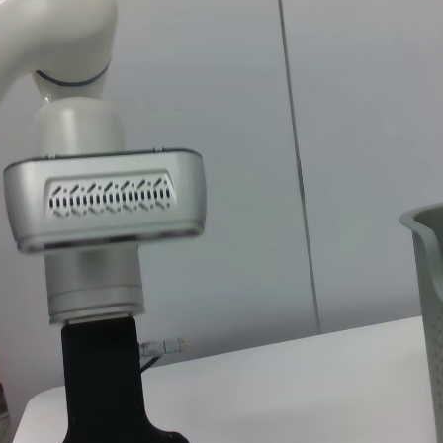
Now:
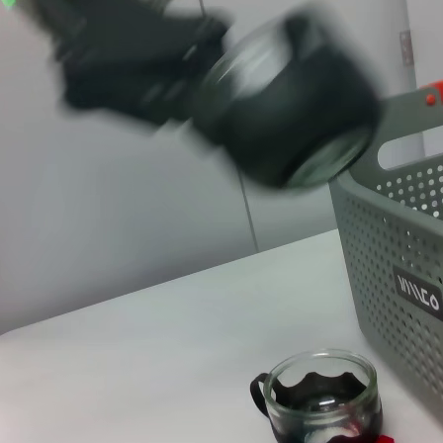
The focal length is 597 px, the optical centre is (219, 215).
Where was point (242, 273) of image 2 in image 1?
[303, 356]
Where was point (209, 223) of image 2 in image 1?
[271, 295]
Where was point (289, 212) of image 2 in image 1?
[358, 293]
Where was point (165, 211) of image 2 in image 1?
[227, 277]
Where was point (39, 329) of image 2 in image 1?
hidden
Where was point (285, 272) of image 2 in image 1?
[350, 363]
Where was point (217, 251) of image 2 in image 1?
[276, 326]
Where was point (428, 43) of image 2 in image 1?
out of view
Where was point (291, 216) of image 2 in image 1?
[359, 297]
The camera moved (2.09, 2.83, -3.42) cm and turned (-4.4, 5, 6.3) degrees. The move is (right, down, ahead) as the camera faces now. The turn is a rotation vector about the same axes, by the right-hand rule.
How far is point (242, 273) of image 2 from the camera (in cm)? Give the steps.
Same point in image 1: (303, 356)
Lens distortion: small
Without the rotation = (303, 356) rotated by (4.4, -5, -6.3) degrees = (262, 300)
Disparity in y = 300 − 273 = 27 px
Pixels from centre = 300 − 215 = 85 px
Depth = (focal length × move down − pixels from centre × move ahead) / disparity = (597 × 2.83 − 85 × (-3.42)) / 27 = (1689.51 − (-290.7)) / 27 = 1980.21 / 27 = 73.3 cm
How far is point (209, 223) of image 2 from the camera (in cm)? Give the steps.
Same point in image 1: (271, 295)
Lens distortion: small
Without the rotation = (271, 295) rotated by (4.4, -5, -6.3) degrees = (225, 245)
Disparity in y = 245 − 223 = 22 px
Pixels from centre = 245 − 215 = 30 px
Depth = (focal length × move down − pixels from centre × move ahead) / disparity = (597 × 2.83 − 30 × (-3.42)) / 22 = (1689.51 − (-102.6)) / 22 = 1792.11 / 22 = 81.5 cm
